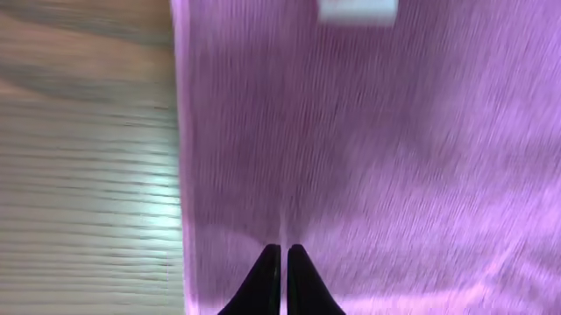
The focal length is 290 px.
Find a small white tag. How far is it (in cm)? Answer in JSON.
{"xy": [374, 12], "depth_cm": 8.3}
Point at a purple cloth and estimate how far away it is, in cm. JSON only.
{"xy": [371, 134], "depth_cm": 9.3}
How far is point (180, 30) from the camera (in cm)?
8.1
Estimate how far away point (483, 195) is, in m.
0.102
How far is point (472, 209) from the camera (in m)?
0.103
